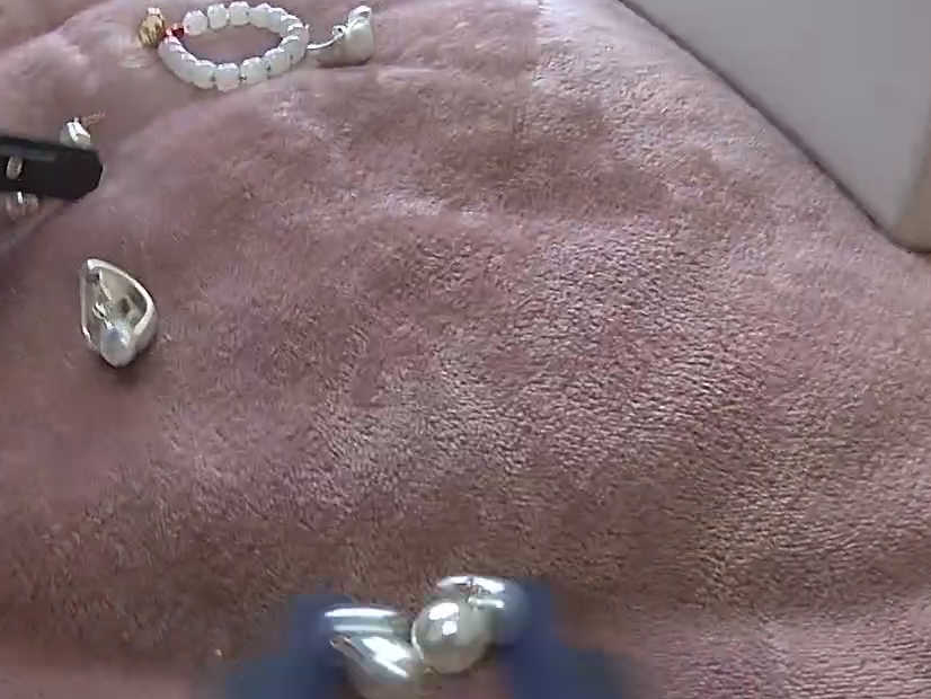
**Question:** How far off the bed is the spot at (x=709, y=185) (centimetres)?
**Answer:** 0.0 cm.

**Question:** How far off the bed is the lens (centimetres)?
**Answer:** 11.3 cm.

